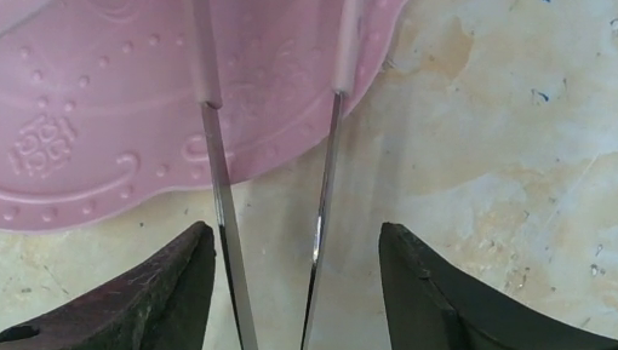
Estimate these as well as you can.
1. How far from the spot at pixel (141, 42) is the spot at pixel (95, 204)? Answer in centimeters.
5.8 cm.
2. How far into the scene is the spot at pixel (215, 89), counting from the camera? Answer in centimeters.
17.9 cm.
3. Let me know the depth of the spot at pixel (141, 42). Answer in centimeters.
18.3 cm.
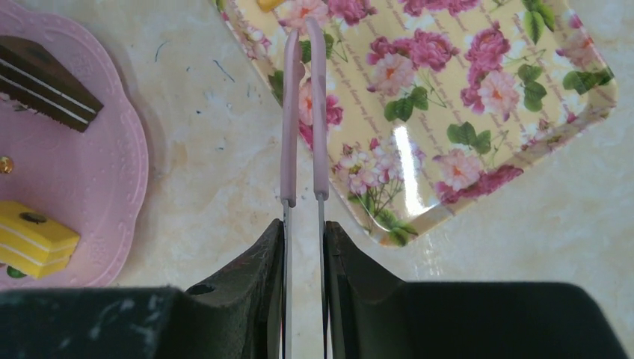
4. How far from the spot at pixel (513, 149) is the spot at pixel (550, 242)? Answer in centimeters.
8.2 cm.
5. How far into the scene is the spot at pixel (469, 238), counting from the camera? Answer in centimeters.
25.9 cm.
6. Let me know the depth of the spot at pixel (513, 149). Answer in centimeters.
25.1 cm.
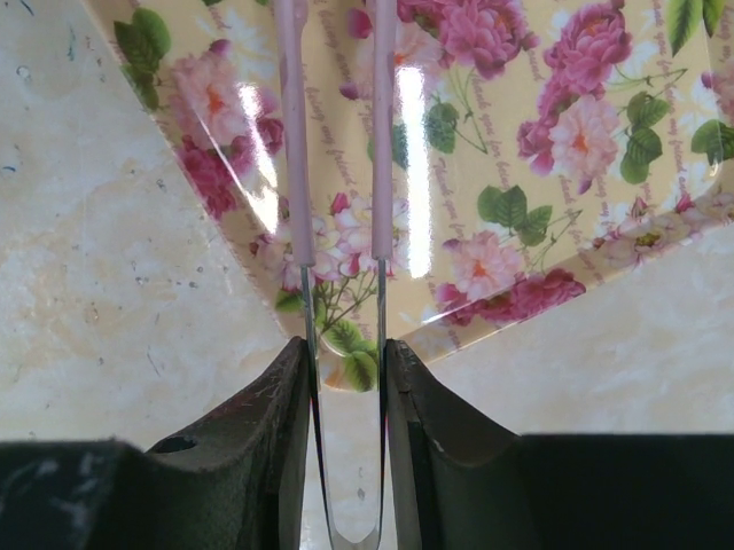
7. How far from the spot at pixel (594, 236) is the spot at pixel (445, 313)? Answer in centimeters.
7.4 cm.
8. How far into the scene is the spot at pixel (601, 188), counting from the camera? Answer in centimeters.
21.1 cm.
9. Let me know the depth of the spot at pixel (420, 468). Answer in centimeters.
7.1 cm.
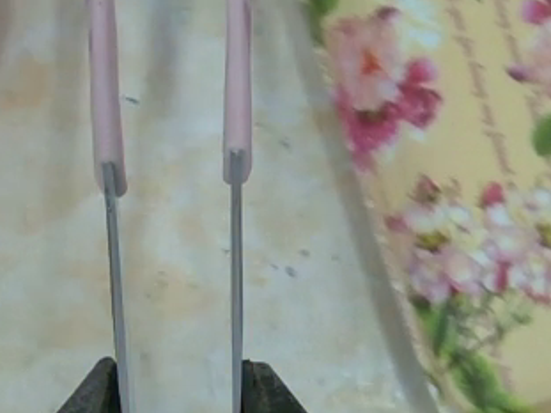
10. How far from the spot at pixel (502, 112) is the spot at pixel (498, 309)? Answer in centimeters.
6.5 cm.
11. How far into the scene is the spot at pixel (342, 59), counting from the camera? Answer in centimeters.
26.2 cm.
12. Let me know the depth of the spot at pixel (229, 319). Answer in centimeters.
24.5 cm.
